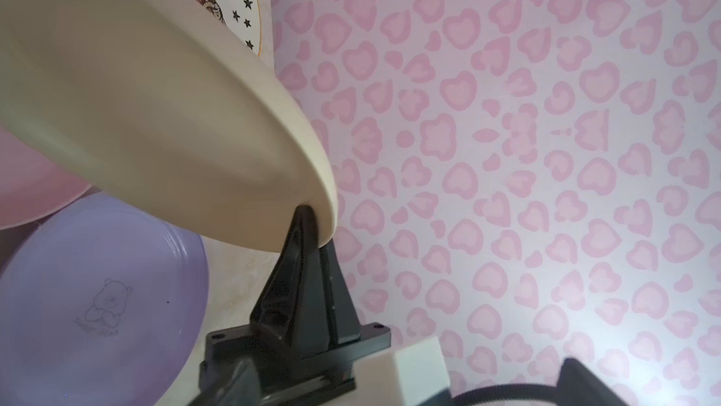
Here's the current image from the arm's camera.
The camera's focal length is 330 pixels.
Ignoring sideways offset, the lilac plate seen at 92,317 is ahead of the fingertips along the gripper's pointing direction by 15.0 cm.
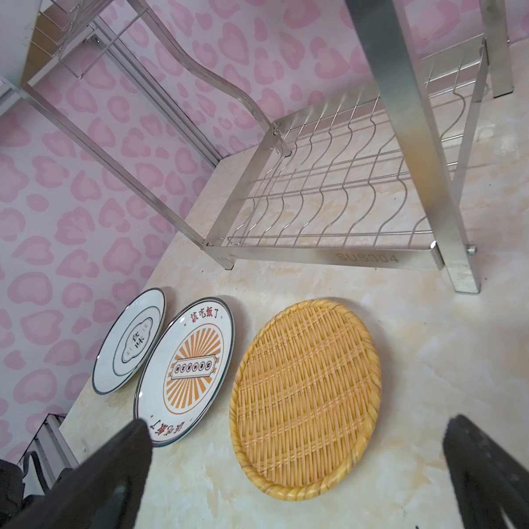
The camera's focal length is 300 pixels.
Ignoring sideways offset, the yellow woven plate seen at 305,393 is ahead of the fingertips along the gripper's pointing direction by 15.6 cm.
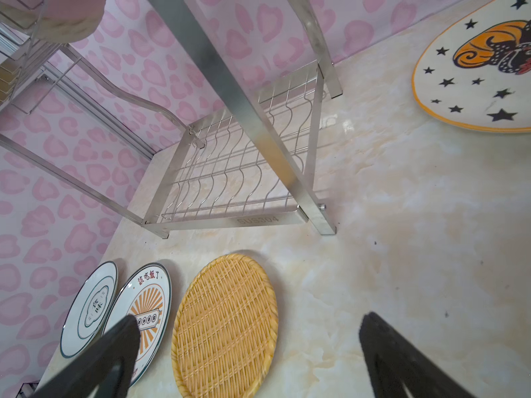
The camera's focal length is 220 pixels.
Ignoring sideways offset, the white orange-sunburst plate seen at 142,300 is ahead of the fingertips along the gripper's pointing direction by 25.3 cm.
